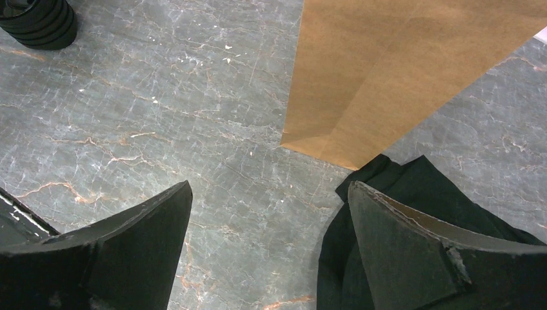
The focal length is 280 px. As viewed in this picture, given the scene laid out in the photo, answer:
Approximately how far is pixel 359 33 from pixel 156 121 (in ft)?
1.04

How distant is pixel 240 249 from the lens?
0.36 m

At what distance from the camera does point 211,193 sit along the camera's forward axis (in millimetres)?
377

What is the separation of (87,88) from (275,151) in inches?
11.58

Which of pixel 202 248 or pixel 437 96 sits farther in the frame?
pixel 202 248

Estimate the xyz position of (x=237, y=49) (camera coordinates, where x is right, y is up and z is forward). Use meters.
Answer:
(-0.056, 0.172, 0.449)

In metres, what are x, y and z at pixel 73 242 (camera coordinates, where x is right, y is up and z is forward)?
(-0.051, -0.022, 0.071)

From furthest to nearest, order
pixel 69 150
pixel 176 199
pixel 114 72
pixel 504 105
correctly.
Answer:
pixel 504 105 > pixel 114 72 > pixel 69 150 > pixel 176 199

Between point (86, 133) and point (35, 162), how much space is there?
0.07 m

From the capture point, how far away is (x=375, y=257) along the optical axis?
0.367 feet

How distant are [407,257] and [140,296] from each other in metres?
0.09

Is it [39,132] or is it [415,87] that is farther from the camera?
[39,132]

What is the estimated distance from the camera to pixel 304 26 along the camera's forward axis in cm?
18.3

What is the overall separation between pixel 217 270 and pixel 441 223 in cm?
31.2

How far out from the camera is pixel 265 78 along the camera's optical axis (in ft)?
1.43

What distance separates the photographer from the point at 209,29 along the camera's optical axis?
1.499 feet

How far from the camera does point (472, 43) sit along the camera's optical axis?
158mm

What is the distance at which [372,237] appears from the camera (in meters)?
0.12

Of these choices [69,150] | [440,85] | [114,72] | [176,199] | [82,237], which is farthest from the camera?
[114,72]

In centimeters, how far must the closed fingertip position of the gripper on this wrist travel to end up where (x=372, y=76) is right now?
12.9

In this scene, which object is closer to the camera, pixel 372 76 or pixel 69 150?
pixel 372 76

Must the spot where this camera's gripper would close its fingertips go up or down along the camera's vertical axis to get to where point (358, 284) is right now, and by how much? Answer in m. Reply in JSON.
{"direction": "down", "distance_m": 0.123}

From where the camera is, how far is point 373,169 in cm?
38.9

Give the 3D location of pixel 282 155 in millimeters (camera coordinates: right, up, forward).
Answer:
(14, 1, 400)

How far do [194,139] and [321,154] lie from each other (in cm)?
18.1

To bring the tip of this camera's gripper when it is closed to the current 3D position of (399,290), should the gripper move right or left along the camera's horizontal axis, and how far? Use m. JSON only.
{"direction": "right", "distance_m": 0.044}

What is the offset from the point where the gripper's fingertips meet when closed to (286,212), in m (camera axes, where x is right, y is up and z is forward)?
(0.021, -0.060, 0.227)
